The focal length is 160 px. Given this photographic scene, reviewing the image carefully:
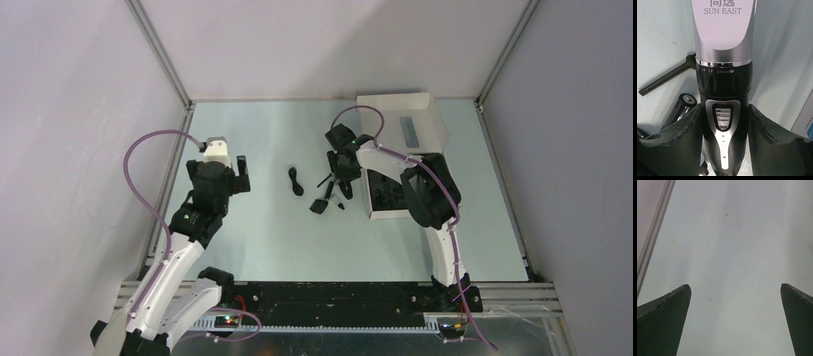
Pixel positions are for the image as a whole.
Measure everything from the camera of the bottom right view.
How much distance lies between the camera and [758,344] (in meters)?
0.31

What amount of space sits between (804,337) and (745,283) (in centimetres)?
25.2

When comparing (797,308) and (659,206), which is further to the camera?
(659,206)

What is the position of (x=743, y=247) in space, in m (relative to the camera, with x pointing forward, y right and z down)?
(0.372, 0.044, -0.048)

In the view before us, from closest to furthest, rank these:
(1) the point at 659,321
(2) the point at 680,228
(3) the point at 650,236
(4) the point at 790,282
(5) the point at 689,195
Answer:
(1) the point at 659,321
(4) the point at 790,282
(2) the point at 680,228
(5) the point at 689,195
(3) the point at 650,236

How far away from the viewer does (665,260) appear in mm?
395

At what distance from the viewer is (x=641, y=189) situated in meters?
0.44

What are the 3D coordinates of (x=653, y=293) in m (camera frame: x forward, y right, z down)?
(0.375, -0.164, 0.058)

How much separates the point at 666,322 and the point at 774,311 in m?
0.26

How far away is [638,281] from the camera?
425 mm

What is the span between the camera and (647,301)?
37.0 centimetres

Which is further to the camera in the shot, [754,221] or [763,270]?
[754,221]

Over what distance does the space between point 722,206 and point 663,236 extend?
17.2 cm

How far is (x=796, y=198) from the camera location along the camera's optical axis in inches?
15.30

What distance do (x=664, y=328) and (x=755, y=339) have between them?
255 mm

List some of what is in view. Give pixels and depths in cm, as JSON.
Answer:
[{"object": "metal frame rail", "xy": [650, 242], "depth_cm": 46.3}]

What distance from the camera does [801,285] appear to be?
1.065 feet

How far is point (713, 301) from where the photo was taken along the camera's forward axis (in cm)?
34.6
